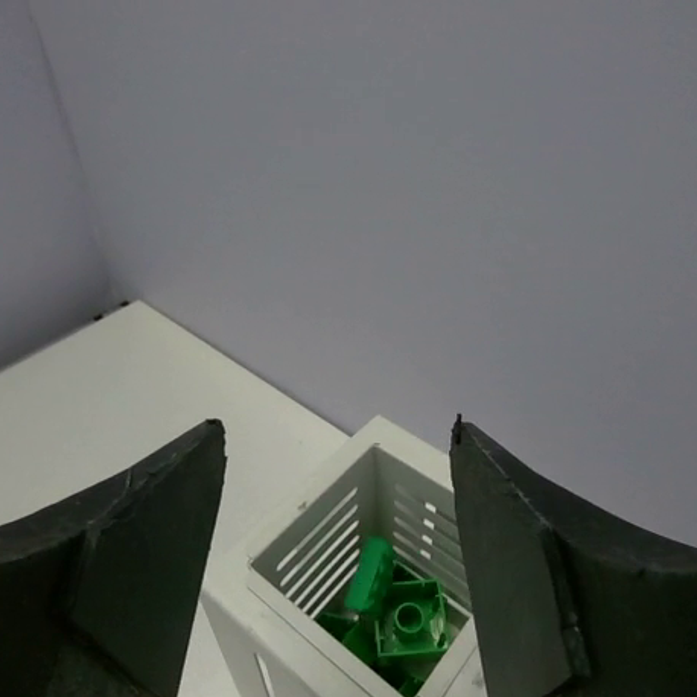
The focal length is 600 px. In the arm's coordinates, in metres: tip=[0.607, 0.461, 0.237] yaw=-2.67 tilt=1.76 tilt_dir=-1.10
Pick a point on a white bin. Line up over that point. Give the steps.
White bin: pixel (385, 486)
Where the gripper would land: below the picture
Gap right in the picture ≈ 0.017 m
Gap up in the picture ≈ 0.070 m
Picture right, in the arm's axes = (cos(yaw), sin(yaw)) = (cos(-2.67), sin(-2.67)) = (-0.891, -0.454)
Picture up, in the arm's axes = (-sin(yaw), cos(yaw)) = (0.454, -0.891)
Move = gap right × picture right + gap up × picture up = 0.017 × (-0.891, -0.454) + 0.070 × (0.454, -0.891) = (0.017, -0.070) m
New position = tip + move = (0.607, 0.461) + (0.017, -0.070) = (0.624, 0.391) m
Length of the move = √(0.017² + (-0.070)²) = 0.072 m
Lined up before the move (within 0.02 m)? 0.072 ≥ 0.02, so no
